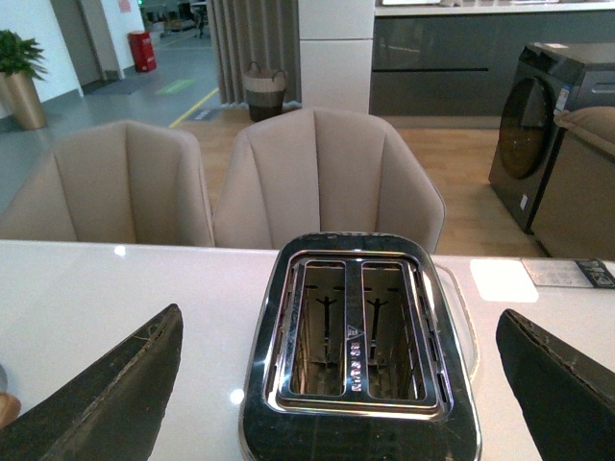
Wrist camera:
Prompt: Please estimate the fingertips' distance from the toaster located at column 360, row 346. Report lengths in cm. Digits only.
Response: 19

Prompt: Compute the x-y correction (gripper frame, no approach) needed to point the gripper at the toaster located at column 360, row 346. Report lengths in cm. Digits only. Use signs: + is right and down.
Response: (3, 14)

